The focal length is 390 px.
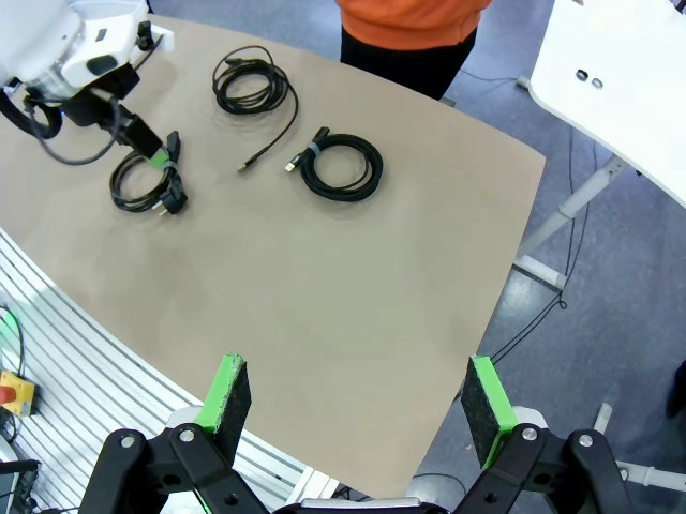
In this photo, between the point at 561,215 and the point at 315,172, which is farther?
the point at 561,215

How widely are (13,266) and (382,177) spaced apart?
867 millimetres

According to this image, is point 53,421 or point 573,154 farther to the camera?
point 573,154

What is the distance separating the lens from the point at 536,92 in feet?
2.182

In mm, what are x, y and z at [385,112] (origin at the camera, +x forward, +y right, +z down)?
(615, 68, -256)

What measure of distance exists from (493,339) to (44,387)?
1.412 metres

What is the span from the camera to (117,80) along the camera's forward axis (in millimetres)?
342

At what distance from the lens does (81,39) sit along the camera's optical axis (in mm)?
269

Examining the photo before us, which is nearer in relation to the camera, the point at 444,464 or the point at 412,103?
the point at 412,103

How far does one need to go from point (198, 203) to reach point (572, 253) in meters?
1.494

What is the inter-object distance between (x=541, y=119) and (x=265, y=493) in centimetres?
192.7

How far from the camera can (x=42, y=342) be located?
64.0 centimetres

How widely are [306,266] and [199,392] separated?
228 millimetres

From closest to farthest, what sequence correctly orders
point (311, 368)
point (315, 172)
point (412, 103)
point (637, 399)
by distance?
1. point (311, 368)
2. point (315, 172)
3. point (412, 103)
4. point (637, 399)

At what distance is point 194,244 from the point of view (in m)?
0.546

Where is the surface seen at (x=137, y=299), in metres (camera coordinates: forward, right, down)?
(0.521, -0.306, 0.049)

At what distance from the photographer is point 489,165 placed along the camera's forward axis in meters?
0.587

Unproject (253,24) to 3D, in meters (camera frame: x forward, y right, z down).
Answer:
(1.918, -0.528, -1.405)

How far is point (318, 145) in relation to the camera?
22.77 inches

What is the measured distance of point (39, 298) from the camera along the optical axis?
668 mm

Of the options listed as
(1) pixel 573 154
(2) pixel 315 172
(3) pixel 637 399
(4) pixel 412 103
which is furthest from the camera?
(1) pixel 573 154

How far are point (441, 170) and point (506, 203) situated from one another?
0.377 feet

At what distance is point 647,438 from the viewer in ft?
4.011
